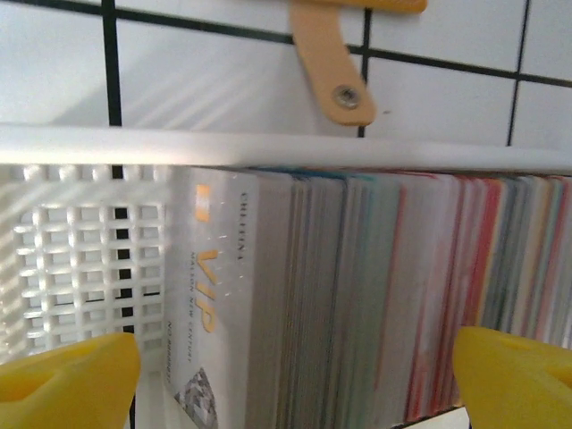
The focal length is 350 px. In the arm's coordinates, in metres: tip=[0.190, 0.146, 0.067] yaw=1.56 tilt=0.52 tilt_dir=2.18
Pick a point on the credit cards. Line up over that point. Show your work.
Credit cards: at (375, 296)
Spot straight below the gripper: (291, 346)
Gap right in the picture ≈ 0.028 m
Gap up in the picture ≈ 0.009 m
Picture right, in the arm's axes = (cos(yaw), sin(yaw)) = (cos(1.56), sin(1.56)) = (0.011, 1.000)
Picture up, in the arm's axes = (-sin(yaw), cos(yaw)) = (-1.000, 0.011)
Move = gap right * picture right + gap up * picture up = 0.028 * (0.011, 1.000) + 0.009 * (-1.000, 0.011) = (-0.009, 0.028) m
Target = tip + move = (0.190, 0.146) + (-0.009, 0.028) = (0.181, 0.174) m
Distance to move = sqrt((-0.009)^2 + 0.028^2) = 0.029 m
Lined up before moving (within 0.02 m)? 0.029 >= 0.02, so no
